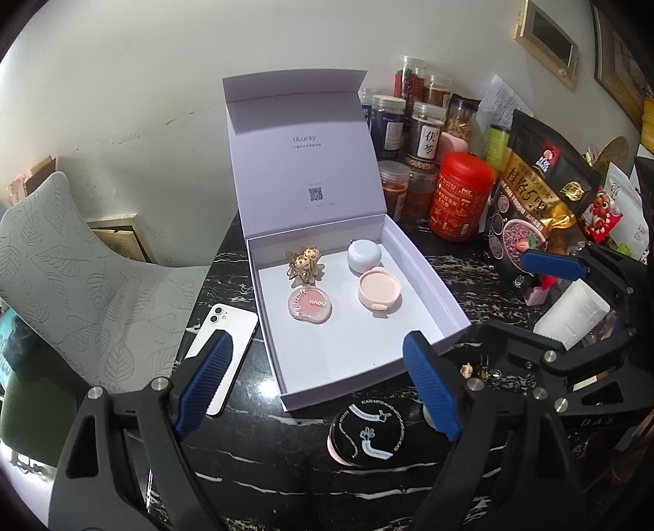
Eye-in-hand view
the gold hair clip at (x=304, y=264) distance from viewpoint (centimeters)	33.3
estimated depth of the black marble table at (x=253, y=469) (centimeters)	18.4
lens-to-peach compact at (x=378, y=290) distance (centimeters)	32.4
the peach compact at (x=378, y=290) to the gold hair clip at (x=304, y=264) straight line (centimeters)	10.4
the open pale lilac box at (x=355, y=351) camera range (centimeters)	28.4
viewer distance to the white phone at (x=237, y=329) (centimeters)	29.7
3D distance between the white round case at (x=364, y=255) and the open pale lilac box at (x=355, y=351) (centimeters)	13.4
nearest pick (the white round case at (x=364, y=255), the black round compact at (x=366, y=435))	black round compact
